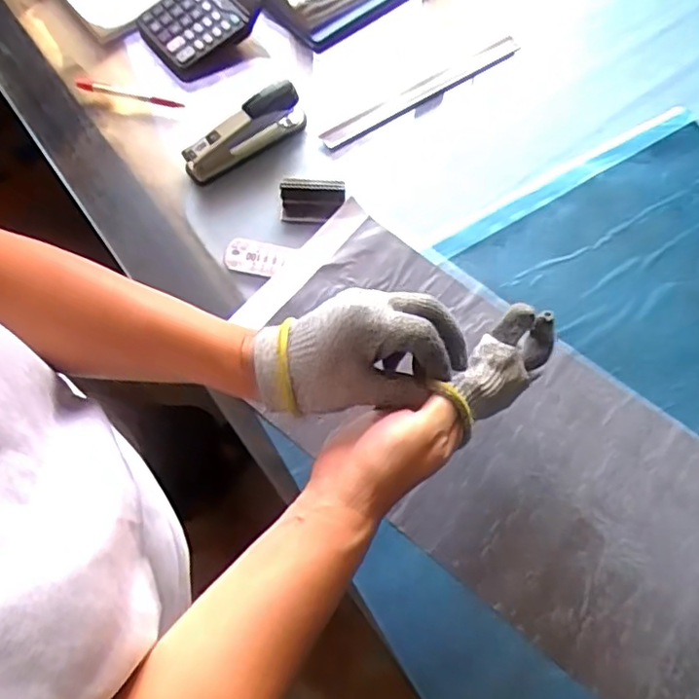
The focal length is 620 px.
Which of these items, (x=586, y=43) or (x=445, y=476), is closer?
(x=445, y=476)

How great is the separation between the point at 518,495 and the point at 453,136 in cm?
55.8

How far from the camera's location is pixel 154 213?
725 mm

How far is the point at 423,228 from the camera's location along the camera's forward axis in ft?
3.405

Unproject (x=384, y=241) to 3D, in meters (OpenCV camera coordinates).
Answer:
(0.038, -0.119, 0.685)

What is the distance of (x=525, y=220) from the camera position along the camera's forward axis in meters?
0.687

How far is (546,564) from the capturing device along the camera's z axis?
21.51 inches

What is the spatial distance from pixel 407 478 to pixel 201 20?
0.718 meters

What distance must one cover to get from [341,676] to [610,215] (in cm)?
96.4

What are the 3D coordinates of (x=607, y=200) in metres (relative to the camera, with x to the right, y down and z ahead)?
(0.286, -0.166, 0.689)

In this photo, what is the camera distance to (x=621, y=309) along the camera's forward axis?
0.639m

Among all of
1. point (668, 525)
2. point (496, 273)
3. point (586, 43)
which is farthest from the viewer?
point (586, 43)

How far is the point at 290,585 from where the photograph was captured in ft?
1.151

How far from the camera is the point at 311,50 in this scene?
33.29 inches

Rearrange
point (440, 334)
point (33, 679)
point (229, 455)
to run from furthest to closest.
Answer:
point (229, 455), point (440, 334), point (33, 679)

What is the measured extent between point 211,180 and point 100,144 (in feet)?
0.531

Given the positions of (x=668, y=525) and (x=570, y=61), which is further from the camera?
(x=570, y=61)

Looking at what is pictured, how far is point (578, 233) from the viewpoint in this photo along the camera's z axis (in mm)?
680

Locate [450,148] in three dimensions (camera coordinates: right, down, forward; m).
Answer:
(0.150, -0.300, 0.926)

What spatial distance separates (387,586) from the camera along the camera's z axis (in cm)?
53.9

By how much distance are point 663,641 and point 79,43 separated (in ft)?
3.166

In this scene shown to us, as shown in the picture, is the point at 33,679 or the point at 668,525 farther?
the point at 668,525

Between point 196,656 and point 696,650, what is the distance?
0.424m
